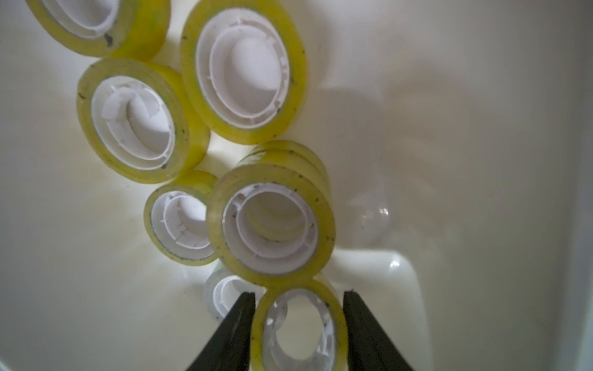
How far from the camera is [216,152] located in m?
0.109

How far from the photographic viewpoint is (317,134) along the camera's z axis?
9.9 centimetres

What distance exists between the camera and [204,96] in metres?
0.084

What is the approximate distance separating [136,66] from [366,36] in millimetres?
92

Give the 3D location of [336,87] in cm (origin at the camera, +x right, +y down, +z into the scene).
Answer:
(1.8, -3.9, 9.0)

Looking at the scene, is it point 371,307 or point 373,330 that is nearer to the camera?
point 373,330

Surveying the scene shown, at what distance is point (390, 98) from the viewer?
88 mm

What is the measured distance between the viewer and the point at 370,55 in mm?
83

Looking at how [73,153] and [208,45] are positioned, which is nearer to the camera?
[208,45]

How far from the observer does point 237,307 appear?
0.266 feet

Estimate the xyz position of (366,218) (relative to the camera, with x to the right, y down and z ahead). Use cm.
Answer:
(3.8, 1.7, 11.2)

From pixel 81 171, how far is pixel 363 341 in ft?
0.519

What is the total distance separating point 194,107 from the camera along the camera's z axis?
0.300 ft

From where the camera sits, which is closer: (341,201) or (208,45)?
(208,45)

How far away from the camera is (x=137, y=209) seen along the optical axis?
125 millimetres

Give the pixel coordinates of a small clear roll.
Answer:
[215,295]

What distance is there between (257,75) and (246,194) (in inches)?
2.03

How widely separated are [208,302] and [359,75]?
0.464 ft

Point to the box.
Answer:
(449, 161)
